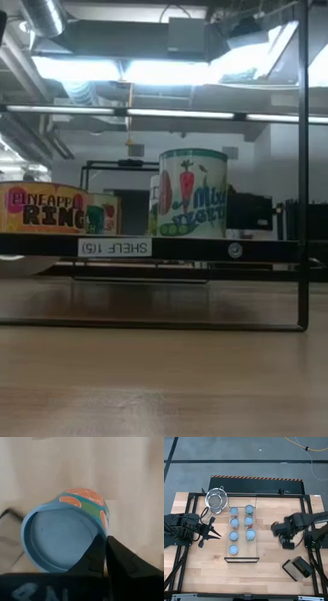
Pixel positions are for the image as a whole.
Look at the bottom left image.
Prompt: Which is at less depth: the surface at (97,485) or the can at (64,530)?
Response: the can at (64,530)

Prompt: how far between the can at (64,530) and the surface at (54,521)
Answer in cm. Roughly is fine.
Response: They're about 1 centimetre apart.

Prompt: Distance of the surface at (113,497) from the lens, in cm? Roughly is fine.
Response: 28 centimetres or so.

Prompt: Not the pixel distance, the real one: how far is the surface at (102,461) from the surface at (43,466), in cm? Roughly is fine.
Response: Estimated: 10 centimetres.

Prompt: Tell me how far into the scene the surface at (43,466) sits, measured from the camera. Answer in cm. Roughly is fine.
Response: Maybe 26 centimetres.

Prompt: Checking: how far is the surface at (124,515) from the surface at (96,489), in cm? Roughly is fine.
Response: I'd say 8 centimetres.

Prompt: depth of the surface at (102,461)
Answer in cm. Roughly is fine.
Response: Close to 26 centimetres.

